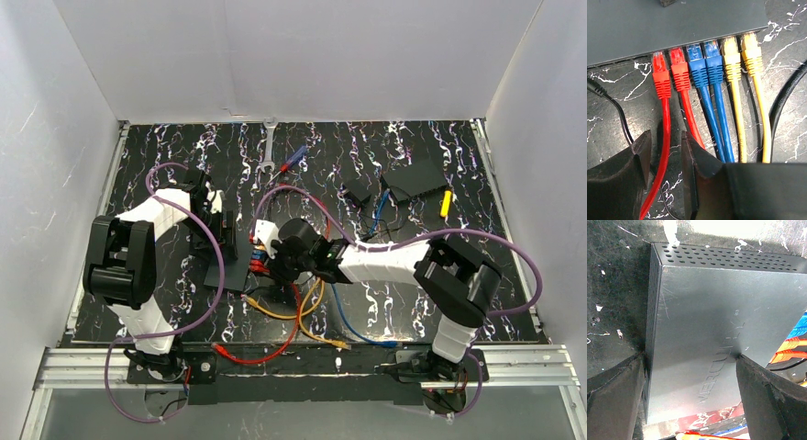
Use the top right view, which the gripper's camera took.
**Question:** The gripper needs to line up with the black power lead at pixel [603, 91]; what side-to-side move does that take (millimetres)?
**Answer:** 55 millimetres left.

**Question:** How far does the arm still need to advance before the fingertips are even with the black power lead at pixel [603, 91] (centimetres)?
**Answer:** 4.3 centimetres.

